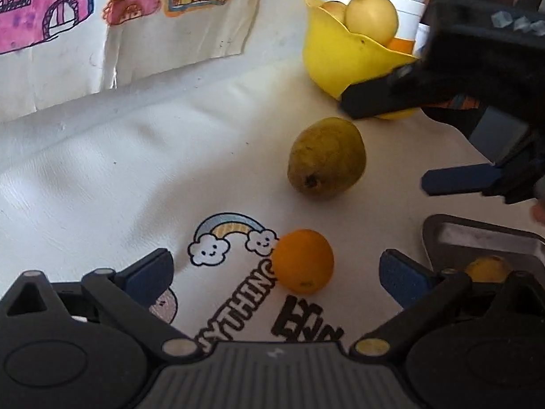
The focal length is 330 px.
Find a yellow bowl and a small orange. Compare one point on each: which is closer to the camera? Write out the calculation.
Yellow bowl: pixel (335, 60), depth ~ 33.7 cm
Small orange: pixel (303, 260), depth ~ 15.9 cm
Depths: 15.9 < 33.7
Closer: small orange
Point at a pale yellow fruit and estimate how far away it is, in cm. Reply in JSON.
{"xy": [371, 13], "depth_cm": 27.6}
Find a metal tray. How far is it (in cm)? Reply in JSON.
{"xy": [491, 235], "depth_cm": 25.7}
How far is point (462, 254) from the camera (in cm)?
24.0
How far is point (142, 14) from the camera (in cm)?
19.1
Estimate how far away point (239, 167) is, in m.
0.238
